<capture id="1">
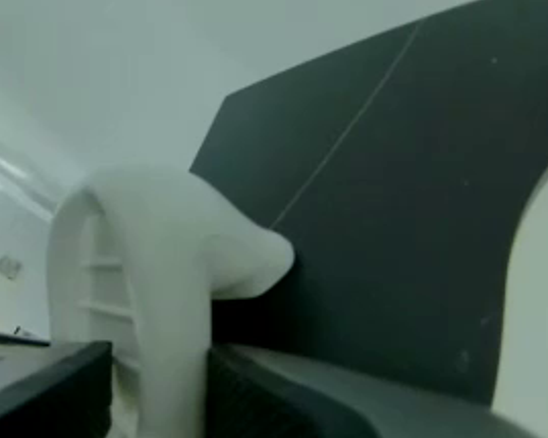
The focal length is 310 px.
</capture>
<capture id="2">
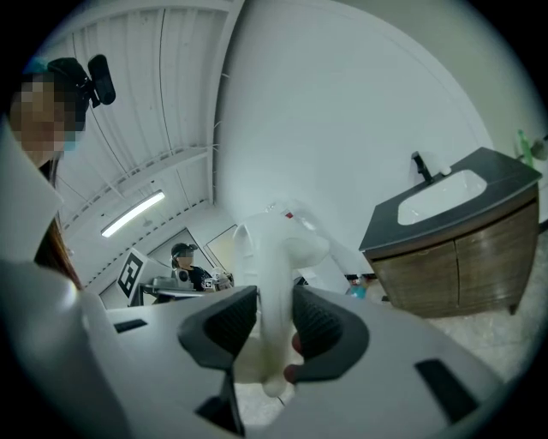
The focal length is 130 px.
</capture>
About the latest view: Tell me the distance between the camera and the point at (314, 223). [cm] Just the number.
129.7
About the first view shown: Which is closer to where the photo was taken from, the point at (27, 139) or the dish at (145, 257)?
dish at (145, 257)
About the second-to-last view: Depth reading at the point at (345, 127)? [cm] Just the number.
16.5
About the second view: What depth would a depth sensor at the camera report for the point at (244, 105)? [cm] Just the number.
104.6
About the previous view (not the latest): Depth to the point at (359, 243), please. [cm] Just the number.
12.9
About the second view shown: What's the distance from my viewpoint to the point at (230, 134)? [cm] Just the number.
144.6
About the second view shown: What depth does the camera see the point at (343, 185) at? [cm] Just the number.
88.3
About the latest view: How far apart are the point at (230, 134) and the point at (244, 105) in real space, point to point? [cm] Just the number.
48.5
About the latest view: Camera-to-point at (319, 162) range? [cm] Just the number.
92.0
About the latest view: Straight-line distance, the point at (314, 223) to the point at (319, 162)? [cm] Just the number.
61.3
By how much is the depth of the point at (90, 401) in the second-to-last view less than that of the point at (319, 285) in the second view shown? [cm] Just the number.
113.6
